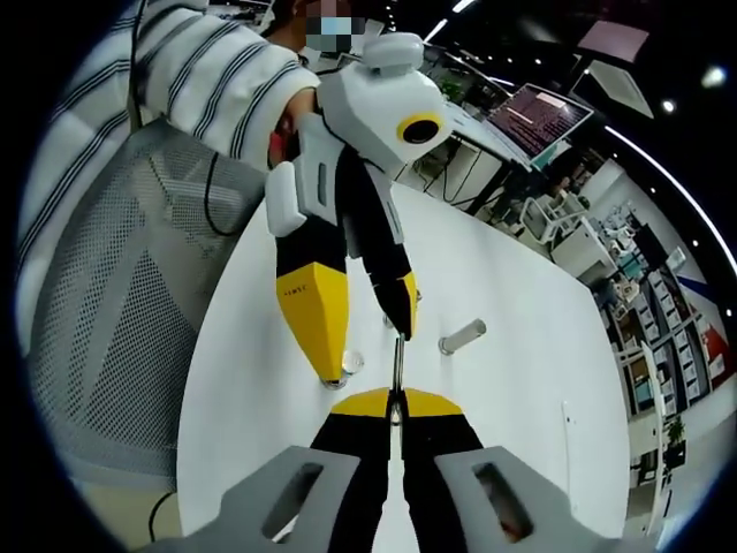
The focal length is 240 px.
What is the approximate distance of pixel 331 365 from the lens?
9.2cm

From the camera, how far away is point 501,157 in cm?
43.6

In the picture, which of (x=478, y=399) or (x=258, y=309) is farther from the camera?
(x=478, y=399)

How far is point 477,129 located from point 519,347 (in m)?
0.517

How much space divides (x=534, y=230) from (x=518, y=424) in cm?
204.3

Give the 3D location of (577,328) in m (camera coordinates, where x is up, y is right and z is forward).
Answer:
(-0.133, 0.552, 0.525)

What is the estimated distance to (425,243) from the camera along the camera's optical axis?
403mm

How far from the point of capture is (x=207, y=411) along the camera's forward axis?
0.489 ft

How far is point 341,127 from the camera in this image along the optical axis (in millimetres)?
110

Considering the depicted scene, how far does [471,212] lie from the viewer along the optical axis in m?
0.797

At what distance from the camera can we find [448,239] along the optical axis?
444mm

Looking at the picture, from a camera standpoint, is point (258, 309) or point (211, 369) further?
point (258, 309)

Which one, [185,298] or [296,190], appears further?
[185,298]

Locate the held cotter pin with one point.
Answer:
(399, 370)

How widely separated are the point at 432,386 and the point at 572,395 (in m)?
0.385

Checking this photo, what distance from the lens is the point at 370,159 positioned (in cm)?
14.7

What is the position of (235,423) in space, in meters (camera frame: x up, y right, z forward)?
(-0.122, -0.128, 0.156)

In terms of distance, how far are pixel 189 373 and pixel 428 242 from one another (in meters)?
0.389
